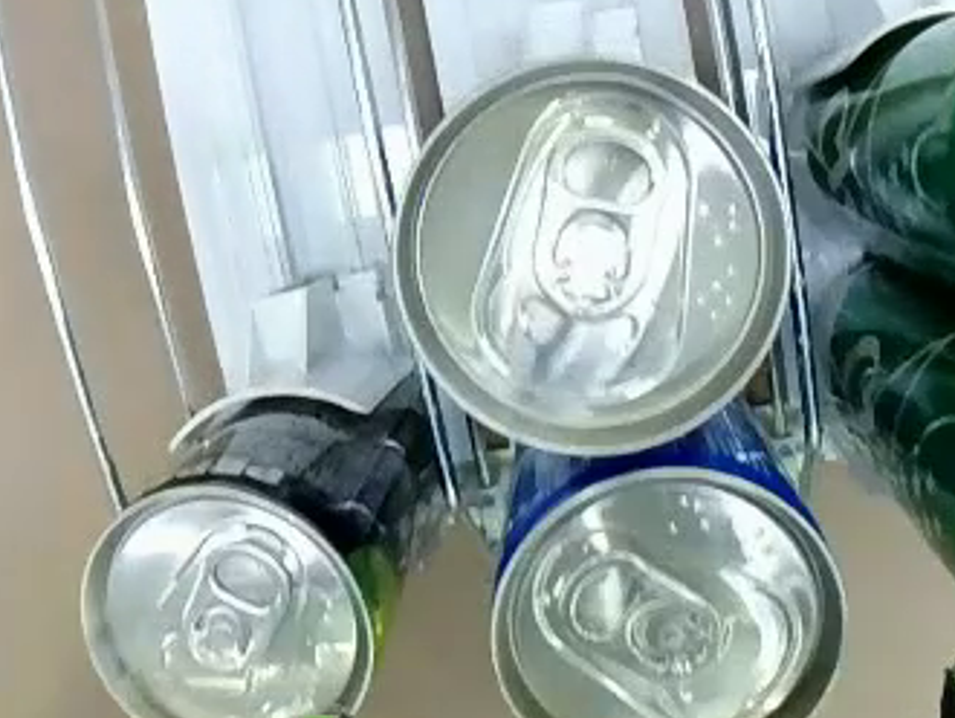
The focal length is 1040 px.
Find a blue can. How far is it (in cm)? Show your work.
Pixel: (664, 618)
Edge pixels: (493, 659), (837, 580)
Span in the image = sqrt((837 - 493)^2 + (659 - 580)^2) = 353 px
Physical span: about 5.1 cm
Distance from the camera = focal length * physical span / span in the image = 1040 * 5.1 / 353 = 15.0 cm
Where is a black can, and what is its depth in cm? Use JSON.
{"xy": [230, 618], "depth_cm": 16.3}
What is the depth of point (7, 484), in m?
0.293
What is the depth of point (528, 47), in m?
0.249
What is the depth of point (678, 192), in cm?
12.8
